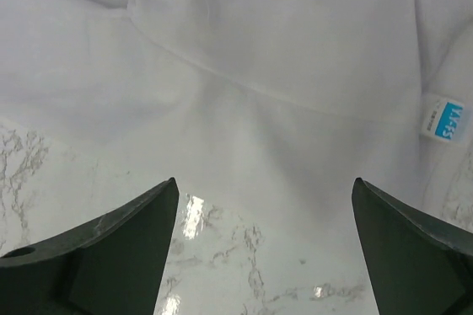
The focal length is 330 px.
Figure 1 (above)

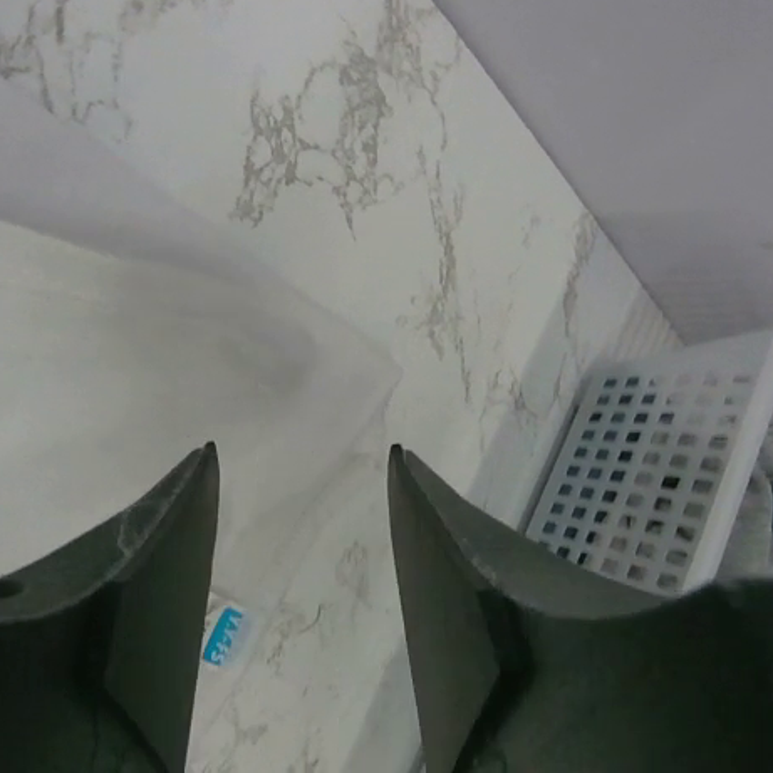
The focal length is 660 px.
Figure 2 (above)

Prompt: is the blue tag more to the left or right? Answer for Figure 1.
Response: right

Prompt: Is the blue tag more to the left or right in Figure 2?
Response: left

